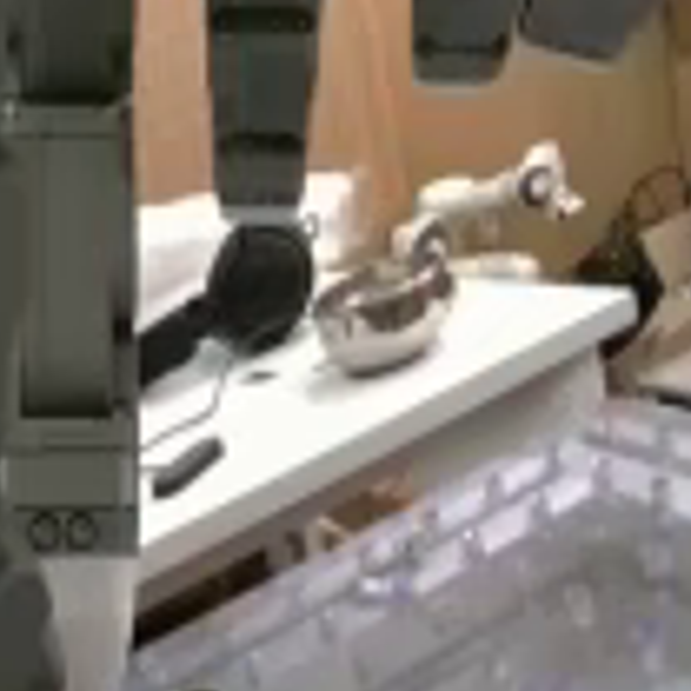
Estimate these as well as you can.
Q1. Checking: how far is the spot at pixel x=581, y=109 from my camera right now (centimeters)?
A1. I'd estimate 308.2 cm.

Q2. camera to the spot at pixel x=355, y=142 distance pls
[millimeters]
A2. It's 2688 mm away.

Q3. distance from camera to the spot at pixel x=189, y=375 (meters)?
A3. Estimated at 0.915 m.

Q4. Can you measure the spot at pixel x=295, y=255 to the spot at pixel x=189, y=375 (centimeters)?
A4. Best guess: 14.0 cm.

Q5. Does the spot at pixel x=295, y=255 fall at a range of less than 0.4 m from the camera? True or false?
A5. false

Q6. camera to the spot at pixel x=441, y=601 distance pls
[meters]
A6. Approximately 0.259 m.

